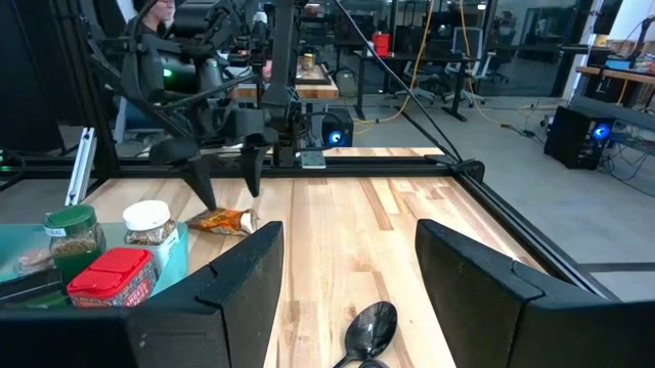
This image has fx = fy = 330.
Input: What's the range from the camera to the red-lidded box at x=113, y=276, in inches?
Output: 12 inches.
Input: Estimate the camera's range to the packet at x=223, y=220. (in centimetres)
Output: 52 centimetres.
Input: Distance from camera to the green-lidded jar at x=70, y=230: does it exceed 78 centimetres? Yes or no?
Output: No.
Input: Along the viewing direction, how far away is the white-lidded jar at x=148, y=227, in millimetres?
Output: 357 millimetres.
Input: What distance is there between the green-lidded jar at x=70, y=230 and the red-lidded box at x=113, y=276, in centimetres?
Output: 8 centimetres.
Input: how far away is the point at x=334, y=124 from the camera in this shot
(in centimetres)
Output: 230 centimetres.
